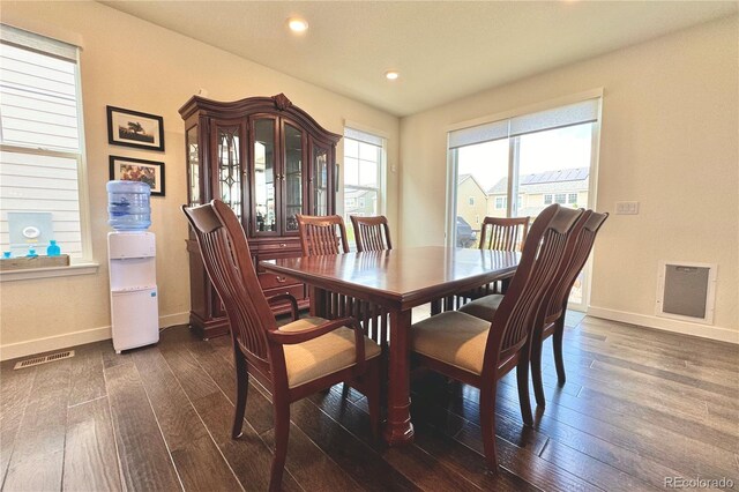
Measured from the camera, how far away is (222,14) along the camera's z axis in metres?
2.42

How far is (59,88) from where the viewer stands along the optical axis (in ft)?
7.50

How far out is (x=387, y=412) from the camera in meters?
1.46

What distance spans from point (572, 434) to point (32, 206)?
3.68m

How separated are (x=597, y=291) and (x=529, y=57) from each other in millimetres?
2449

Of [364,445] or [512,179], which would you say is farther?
[512,179]

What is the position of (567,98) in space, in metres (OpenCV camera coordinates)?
(2.06, -1.53, 3.17)

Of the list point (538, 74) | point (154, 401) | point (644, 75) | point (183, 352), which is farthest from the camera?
point (538, 74)

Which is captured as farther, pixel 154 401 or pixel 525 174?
pixel 525 174

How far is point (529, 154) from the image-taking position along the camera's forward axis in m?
3.60

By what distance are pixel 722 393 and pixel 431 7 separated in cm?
311

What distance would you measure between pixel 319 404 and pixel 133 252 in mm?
1788

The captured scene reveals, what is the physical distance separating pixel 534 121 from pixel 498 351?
322 centimetres

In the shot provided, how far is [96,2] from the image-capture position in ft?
7.60

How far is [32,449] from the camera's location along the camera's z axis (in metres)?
1.29

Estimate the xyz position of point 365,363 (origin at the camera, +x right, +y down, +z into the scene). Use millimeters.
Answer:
(-17, 495, 1288)

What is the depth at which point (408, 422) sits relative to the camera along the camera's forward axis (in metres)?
1.34

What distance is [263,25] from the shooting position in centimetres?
255

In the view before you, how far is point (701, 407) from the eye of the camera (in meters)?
1.61

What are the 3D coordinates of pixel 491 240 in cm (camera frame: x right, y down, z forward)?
(113, -5, 283)

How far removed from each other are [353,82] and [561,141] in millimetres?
2437

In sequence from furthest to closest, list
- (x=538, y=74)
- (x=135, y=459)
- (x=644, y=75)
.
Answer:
1. (x=538, y=74)
2. (x=644, y=75)
3. (x=135, y=459)

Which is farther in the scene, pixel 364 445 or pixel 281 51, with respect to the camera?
pixel 281 51
